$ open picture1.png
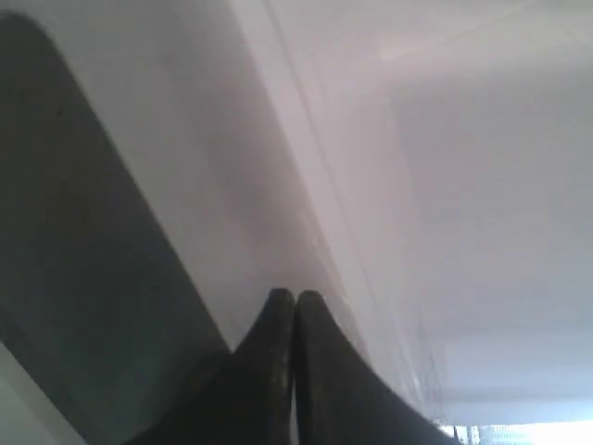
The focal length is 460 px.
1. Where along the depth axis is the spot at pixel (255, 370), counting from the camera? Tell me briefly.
About 7.9 cm from the camera.
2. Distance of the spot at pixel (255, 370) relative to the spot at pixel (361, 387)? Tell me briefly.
About 1.8 cm, straight-line.
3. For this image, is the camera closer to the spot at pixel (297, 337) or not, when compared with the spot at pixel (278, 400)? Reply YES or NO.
NO
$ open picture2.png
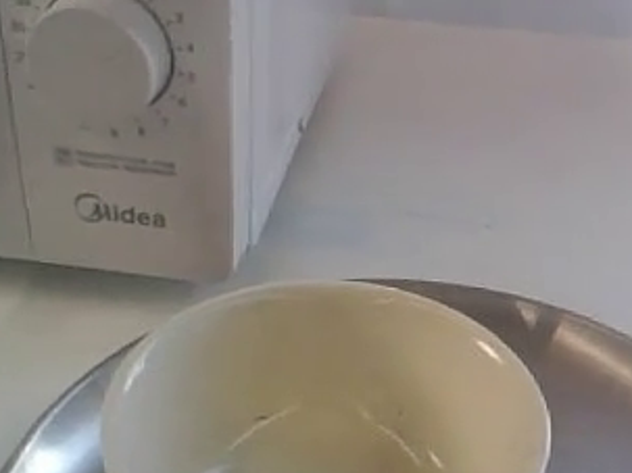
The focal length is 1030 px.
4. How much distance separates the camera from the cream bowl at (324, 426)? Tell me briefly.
Estimated at 34.5 cm.
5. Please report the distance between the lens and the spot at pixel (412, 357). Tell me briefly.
About 33.7 cm from the camera.
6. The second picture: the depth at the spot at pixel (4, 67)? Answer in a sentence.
It's about 38.0 cm away.
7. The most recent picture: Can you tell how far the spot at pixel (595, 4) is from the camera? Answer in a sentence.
That's 79.6 cm.
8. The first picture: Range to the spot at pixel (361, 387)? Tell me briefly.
Somewhere near 7.5 cm.
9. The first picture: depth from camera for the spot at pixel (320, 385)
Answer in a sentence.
I'd say 7.6 cm.
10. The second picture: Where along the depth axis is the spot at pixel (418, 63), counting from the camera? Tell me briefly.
68.3 cm from the camera.
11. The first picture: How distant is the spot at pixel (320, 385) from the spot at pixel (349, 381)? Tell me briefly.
Estimated: 0.5 cm.
